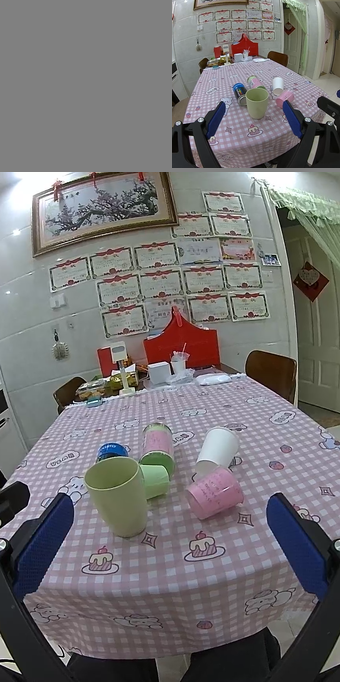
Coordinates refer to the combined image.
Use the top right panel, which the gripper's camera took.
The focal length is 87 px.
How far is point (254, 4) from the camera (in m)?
1.144
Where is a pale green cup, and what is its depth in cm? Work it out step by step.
Position in the image: (257, 103)
Edges: (246, 103), (268, 103)
Apparent size = 268 - 246 = 22 px
Actual size ≈ 7.1 cm
Distance = focal length * actual size / apparent size = 87 * 7.1 / 22 = 28.1 cm
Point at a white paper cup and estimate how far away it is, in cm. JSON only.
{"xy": [277, 85], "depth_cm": 43.3}
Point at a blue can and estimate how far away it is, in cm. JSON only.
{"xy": [239, 92], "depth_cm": 37.5}
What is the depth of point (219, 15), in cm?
105.2
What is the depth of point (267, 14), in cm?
130.6
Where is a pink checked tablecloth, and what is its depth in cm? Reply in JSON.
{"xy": [238, 132], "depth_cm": 25.9}
